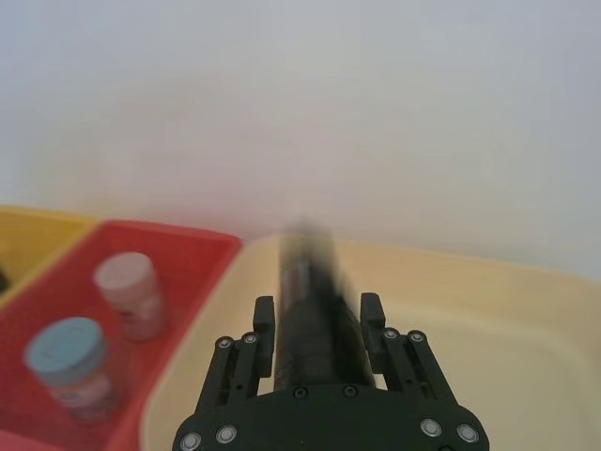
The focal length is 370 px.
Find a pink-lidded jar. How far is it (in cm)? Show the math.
Position in the image: (126, 281)
Edges: (114, 256), (158, 333)
Size in the image = sqrt((158 - 114)**2 + (333 - 256)**2) = 89 px
Actual size ~ 10.4 cm
Depth = focal length * actual size / size in the image = 370 * 10.4 / 89 = 43.2 cm
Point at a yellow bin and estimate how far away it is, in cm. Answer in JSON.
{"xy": [36, 237], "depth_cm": 54.6}
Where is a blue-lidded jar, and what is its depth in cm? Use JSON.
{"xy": [68, 354], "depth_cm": 31.3}
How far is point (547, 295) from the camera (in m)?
0.36
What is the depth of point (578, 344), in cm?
35.7
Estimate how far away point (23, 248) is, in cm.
56.2
